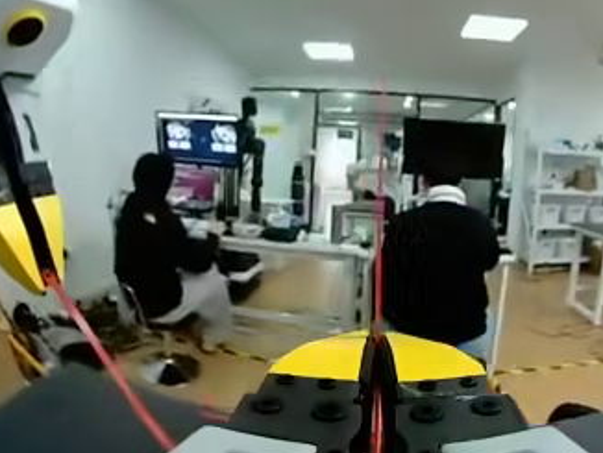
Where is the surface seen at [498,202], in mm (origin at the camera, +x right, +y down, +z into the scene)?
(3009, -312, 5454)

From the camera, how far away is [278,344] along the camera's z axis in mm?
2502

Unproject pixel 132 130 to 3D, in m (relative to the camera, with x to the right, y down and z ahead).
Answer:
(-1.611, -0.820, 3.330)

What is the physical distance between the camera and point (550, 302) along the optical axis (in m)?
2.99

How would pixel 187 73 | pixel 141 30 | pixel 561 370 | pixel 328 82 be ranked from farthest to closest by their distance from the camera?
pixel 328 82
pixel 187 73
pixel 141 30
pixel 561 370

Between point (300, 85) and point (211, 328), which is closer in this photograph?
point (211, 328)

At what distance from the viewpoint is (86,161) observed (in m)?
2.73

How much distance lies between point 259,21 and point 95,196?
2464 millimetres

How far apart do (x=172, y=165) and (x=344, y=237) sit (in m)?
1.02

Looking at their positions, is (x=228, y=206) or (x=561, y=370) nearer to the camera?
(x=561, y=370)

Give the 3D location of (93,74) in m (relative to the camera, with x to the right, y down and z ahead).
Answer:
(-1.727, -1.103, 2.641)

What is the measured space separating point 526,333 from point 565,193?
2.24 m

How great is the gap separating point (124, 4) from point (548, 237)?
202.30 inches

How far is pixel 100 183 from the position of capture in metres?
2.96

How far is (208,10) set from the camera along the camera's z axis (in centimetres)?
345.4

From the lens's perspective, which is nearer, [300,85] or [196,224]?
[196,224]

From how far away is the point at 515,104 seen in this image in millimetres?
4435

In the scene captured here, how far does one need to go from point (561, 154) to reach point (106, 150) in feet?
15.87

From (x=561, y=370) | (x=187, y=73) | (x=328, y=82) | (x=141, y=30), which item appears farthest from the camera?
(x=328, y=82)

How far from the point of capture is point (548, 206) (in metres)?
3.94

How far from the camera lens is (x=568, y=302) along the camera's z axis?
9.158 ft

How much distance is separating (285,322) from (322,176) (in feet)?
8.40

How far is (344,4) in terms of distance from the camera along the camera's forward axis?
10.257 feet
